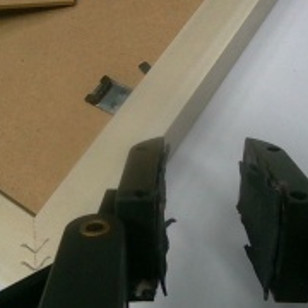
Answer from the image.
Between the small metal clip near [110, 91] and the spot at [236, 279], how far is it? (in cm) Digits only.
9.2
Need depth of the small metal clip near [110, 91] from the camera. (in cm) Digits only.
16.2
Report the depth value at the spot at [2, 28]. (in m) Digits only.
0.188
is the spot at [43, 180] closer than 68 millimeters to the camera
No.
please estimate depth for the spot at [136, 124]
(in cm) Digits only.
13.3
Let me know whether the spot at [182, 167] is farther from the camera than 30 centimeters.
No.
